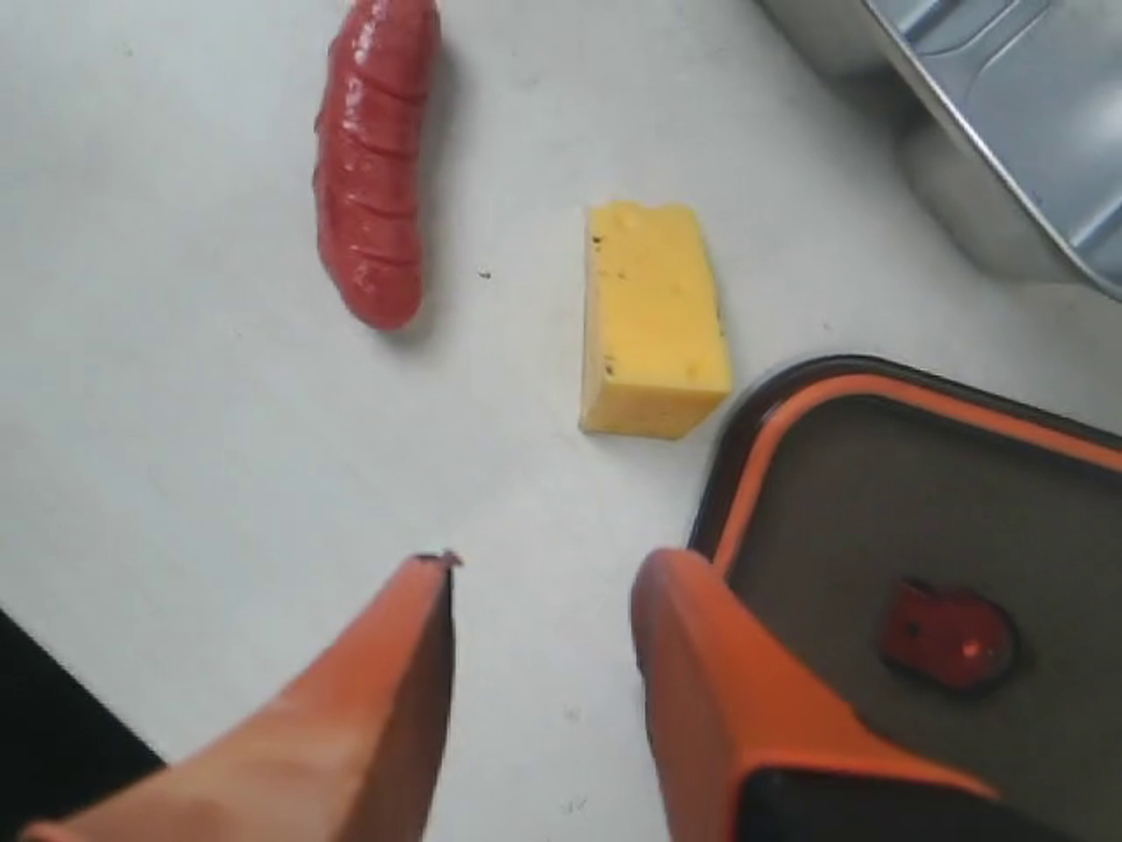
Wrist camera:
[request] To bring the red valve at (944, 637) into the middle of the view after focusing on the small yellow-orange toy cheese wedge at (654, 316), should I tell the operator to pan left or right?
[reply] Right.
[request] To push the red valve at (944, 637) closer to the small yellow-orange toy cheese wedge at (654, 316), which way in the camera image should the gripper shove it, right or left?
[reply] Left.
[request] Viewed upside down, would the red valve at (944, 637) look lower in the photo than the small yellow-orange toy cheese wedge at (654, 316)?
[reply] No.
